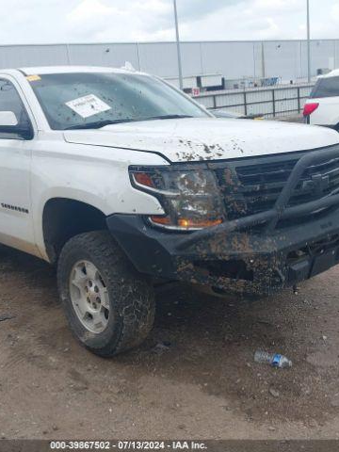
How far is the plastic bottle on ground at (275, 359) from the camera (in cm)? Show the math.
Edges: (253, 355), (292, 364)
True span ≈ 24.8 cm
Apparent span = √((292 - 253)² + (364 - 355)²) = 40 px
Focal length ≈ 520 px
Distance = focal length · true span / apparent span = 520 · 24.8 / 40 = 322.4 cm
